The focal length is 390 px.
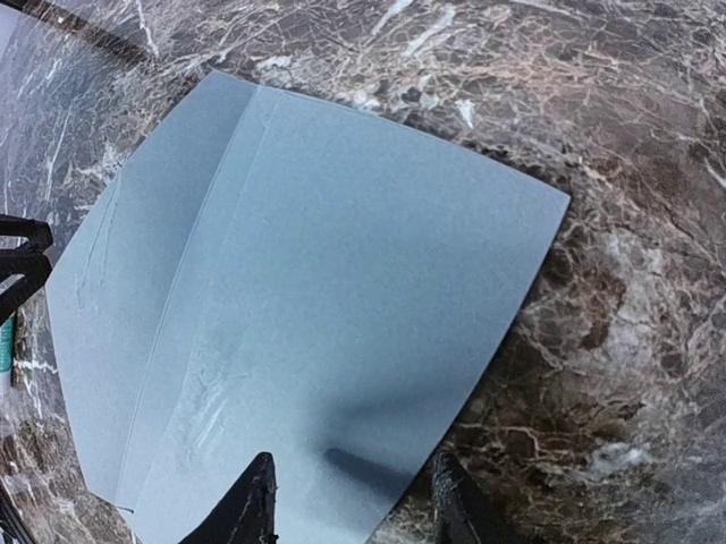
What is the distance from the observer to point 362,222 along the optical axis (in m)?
0.11

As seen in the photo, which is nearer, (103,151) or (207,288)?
(207,288)

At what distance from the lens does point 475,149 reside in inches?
3.82

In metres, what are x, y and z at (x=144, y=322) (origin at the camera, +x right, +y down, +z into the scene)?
(-0.085, 0.020, 0.143)

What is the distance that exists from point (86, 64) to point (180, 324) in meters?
0.22

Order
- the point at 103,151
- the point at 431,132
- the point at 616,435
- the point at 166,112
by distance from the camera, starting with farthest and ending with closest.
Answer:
the point at 103,151
the point at 166,112
the point at 431,132
the point at 616,435

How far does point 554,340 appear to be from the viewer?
0.283 feet

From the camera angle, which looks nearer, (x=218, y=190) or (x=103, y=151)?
(x=218, y=190)

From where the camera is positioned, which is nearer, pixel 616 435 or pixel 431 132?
pixel 616 435

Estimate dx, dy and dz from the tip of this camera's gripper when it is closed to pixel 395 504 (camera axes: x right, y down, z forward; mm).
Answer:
(12, 16, 6)

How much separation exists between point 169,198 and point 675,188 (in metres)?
0.17

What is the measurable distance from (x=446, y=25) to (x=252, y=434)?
0.15m

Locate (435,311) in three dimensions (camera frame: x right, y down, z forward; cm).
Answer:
(2.1, 1.0, 9.9)

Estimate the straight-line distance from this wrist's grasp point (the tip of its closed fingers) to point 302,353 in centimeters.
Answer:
3.8

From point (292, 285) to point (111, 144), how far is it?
5.58 inches

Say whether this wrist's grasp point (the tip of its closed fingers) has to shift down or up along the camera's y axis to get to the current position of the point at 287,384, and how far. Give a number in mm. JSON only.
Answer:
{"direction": "up", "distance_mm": 18}

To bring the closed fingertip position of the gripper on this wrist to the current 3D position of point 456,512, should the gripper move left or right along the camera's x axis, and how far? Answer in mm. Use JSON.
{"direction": "right", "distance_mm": 21}

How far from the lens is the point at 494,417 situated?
0.299ft

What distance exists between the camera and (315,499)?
109mm

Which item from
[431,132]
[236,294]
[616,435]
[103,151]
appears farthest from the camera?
[103,151]

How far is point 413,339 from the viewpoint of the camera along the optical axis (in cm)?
10.1

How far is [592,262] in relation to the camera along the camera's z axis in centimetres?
8.3

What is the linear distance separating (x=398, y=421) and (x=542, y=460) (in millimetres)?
41

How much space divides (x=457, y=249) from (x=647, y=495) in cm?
8.7

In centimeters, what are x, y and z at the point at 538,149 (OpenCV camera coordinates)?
(4.8, -3.2, 9.0)

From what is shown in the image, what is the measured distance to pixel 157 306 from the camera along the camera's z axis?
0.14 m

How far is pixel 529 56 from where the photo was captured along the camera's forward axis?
0.298 ft
